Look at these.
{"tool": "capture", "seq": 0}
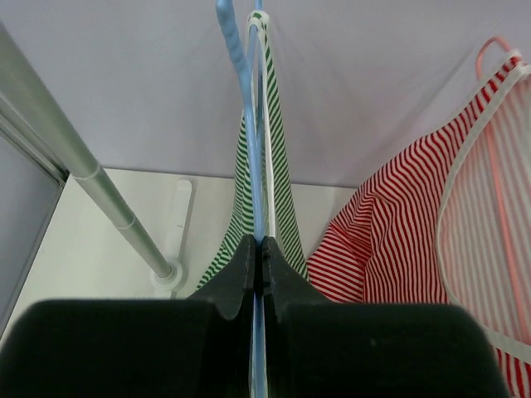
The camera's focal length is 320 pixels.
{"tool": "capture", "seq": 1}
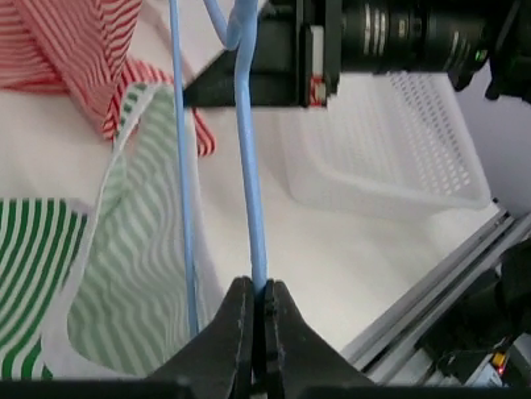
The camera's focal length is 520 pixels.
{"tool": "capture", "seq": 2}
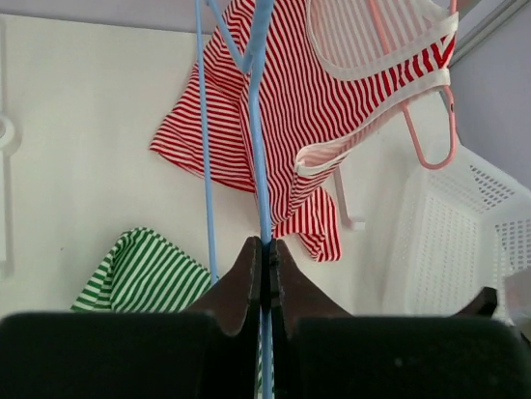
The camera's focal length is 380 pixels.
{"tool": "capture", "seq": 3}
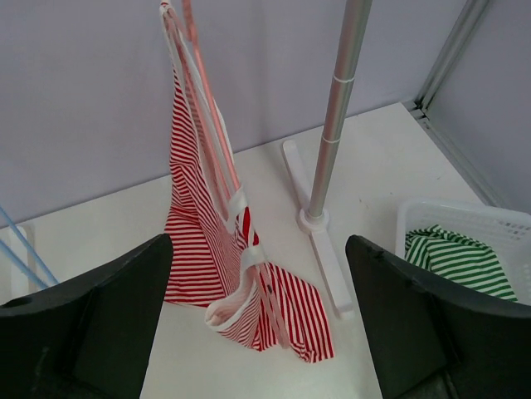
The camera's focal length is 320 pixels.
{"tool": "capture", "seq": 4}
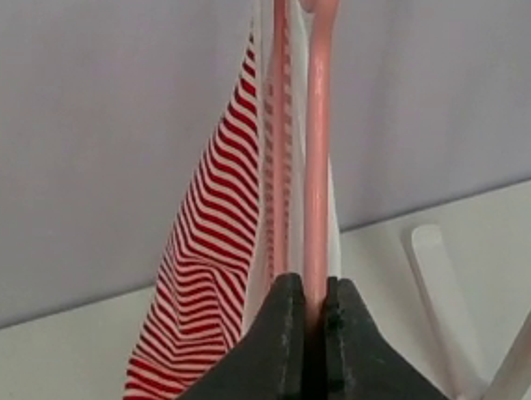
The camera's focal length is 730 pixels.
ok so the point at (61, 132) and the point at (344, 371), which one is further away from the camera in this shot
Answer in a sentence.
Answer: It's the point at (61, 132).
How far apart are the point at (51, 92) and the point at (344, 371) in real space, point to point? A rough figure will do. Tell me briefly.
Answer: Estimated: 39 centimetres.
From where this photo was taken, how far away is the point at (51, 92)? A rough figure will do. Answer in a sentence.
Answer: Its depth is about 45 centimetres.
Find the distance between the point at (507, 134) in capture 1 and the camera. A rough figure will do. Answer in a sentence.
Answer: It's 85 centimetres away.
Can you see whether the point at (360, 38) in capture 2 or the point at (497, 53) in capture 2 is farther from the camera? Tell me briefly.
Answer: Probably the point at (497, 53) in capture 2.
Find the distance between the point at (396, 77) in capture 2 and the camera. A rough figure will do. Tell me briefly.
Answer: About 32 centimetres.
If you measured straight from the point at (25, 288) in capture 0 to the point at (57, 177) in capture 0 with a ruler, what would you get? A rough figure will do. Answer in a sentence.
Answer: It's about 22 centimetres.
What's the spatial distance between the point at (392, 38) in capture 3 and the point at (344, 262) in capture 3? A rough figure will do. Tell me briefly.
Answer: Somewhere around 42 centimetres.
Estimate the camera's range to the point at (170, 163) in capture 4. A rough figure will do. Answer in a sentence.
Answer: The point at (170, 163) in capture 4 sits about 53 centimetres away.
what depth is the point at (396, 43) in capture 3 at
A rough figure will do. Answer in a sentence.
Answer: I'd estimate 61 centimetres.
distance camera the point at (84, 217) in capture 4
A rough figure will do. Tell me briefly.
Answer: Somewhere near 55 centimetres.
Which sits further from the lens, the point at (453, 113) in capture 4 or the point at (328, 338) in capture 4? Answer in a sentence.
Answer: That's the point at (453, 113) in capture 4.
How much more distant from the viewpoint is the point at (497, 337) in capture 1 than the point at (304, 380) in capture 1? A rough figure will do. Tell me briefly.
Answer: Close to 52 centimetres.
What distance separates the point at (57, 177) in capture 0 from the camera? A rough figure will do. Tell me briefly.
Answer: Roughly 65 centimetres.
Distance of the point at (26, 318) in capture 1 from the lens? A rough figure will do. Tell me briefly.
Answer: Looks like 41 centimetres.
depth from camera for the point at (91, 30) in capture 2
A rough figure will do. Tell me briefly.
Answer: Roughly 59 centimetres from the viewpoint.
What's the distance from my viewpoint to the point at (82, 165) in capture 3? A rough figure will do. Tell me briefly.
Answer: Maybe 56 centimetres.
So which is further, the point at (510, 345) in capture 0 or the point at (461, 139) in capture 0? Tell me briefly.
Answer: The point at (461, 139) in capture 0.
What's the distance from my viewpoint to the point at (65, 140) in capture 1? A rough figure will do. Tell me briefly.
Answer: 53 centimetres or so.
